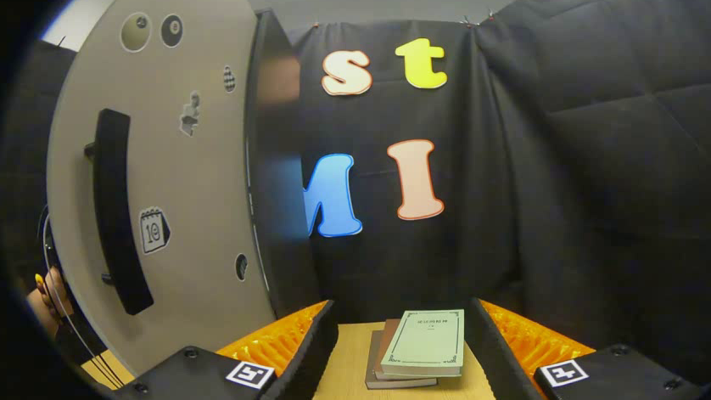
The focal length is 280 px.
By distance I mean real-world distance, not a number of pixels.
The direct distance between the point at (381,128) and the point at (344,344) works out to 83 cm.
Looking at the point at (344,344) and the point at (376,67), what sits nearer the lens is the point at (344,344).
The distance from the point at (502,153) to the point at (277,355) is 94 cm.
The camera is separated from the point at (381,128) by 96 cm.
